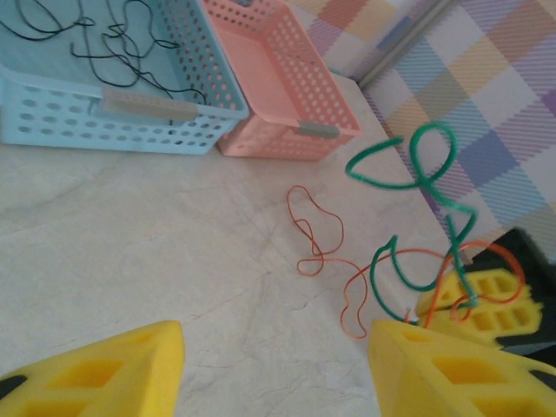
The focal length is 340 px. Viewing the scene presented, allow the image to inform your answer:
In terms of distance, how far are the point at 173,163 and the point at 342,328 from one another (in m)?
0.263

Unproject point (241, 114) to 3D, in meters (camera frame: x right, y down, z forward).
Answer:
(-0.031, -0.095, 0.339)

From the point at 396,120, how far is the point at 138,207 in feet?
2.334

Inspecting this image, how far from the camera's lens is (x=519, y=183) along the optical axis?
0.657m

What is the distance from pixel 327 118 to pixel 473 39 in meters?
0.433

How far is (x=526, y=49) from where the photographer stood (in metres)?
0.643

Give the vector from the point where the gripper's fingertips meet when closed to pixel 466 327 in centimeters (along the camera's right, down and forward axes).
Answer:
(10.5, 3.0, 9.2)

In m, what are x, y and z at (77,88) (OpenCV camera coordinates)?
(-0.137, -0.085, 0.237)

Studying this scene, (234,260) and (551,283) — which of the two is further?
(234,260)

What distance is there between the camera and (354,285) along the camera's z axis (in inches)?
17.24

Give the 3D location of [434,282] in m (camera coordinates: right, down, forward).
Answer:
(0.102, 0.046, 0.215)

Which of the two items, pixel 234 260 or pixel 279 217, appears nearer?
pixel 234 260

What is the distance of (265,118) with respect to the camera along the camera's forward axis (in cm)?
36.0

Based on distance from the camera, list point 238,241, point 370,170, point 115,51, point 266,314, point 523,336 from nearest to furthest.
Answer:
point 523,336 → point 266,314 → point 238,241 → point 115,51 → point 370,170

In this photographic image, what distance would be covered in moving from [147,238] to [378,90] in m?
0.760

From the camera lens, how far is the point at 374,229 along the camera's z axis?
21.08 inches

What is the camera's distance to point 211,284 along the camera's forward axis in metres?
0.318

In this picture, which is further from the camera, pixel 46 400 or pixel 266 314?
pixel 266 314

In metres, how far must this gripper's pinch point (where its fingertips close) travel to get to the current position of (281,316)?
0.264

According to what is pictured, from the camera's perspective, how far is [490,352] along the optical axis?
71 mm

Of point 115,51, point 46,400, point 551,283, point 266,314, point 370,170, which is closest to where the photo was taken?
point 46,400

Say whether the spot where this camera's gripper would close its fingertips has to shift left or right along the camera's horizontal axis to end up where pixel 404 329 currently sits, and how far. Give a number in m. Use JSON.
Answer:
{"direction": "right", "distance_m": 0.031}

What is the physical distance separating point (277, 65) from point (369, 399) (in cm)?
52.2

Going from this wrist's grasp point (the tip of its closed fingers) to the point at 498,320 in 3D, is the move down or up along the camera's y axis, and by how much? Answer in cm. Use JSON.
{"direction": "down", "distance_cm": 2.8}

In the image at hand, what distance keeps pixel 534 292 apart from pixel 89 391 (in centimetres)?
23.9

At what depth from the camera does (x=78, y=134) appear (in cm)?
28.6

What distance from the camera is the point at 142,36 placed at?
0.433m
